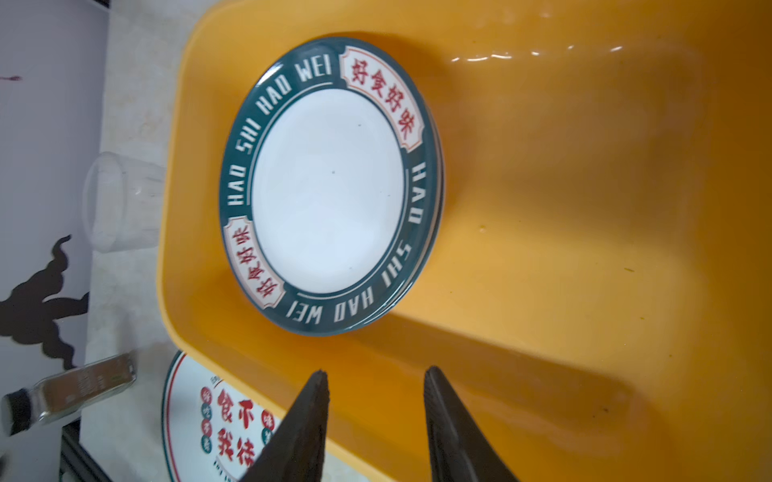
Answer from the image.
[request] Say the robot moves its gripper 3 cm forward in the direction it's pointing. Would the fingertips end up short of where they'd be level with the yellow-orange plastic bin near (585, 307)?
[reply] yep
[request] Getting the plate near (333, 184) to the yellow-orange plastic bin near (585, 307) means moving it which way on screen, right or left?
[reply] right
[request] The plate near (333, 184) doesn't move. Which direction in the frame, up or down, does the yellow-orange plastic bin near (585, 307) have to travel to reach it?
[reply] up
